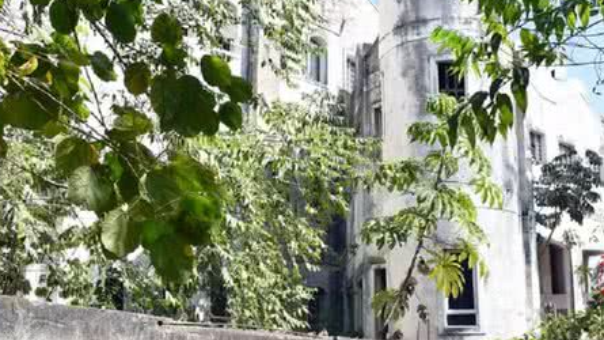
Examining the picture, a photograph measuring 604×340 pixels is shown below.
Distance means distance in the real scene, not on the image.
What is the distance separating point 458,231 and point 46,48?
42.1 feet

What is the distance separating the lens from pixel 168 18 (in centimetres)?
250

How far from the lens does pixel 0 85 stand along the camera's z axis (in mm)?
2579

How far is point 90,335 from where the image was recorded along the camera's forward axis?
4.80 metres

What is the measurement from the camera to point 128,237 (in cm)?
207

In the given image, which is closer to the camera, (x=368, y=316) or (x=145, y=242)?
(x=145, y=242)

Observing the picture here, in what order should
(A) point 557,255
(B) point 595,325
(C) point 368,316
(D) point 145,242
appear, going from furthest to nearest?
(A) point 557,255, (C) point 368,316, (B) point 595,325, (D) point 145,242

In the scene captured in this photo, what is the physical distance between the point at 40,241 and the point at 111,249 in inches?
236

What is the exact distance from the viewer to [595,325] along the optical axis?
8755 millimetres

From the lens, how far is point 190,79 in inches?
91.6

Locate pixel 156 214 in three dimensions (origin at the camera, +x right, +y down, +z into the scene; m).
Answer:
(-0.29, 0.09, 2.09)

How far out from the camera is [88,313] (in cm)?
476

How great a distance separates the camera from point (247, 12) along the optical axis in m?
9.52

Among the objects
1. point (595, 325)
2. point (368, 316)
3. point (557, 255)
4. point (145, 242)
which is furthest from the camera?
point (557, 255)

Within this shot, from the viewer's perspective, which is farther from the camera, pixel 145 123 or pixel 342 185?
pixel 342 185

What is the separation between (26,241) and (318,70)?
41.2ft

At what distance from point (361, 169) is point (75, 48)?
8.00 metres

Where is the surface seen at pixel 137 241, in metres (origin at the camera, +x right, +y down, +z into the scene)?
(-0.33, 0.14, 2.06)

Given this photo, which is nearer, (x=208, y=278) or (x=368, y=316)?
(x=208, y=278)

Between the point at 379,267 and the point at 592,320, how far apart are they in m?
8.14

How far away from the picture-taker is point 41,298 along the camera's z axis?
309 inches

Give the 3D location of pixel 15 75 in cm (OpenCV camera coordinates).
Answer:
(-69, -23, 251)

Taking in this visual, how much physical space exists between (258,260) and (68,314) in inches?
180
